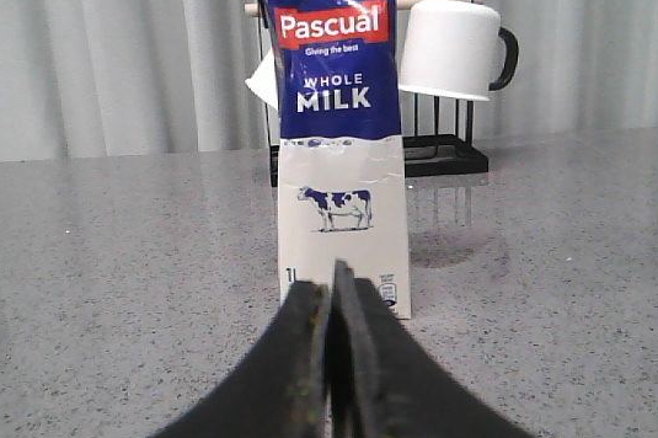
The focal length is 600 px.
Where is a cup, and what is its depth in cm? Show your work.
Pixel: (453, 35)
Opposite edges: (454, 98), (467, 3)
Apparent span = √((467 − 454)² + (98 − 3)²) = 96 px
Real span ≈ 8.7 cm
Depth = focal length × real span ÷ apparent span = 600 × 8.7 ÷ 96 = 54.4 cm
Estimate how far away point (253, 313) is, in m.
0.366
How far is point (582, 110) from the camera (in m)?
0.807
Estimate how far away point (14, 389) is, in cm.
30.2
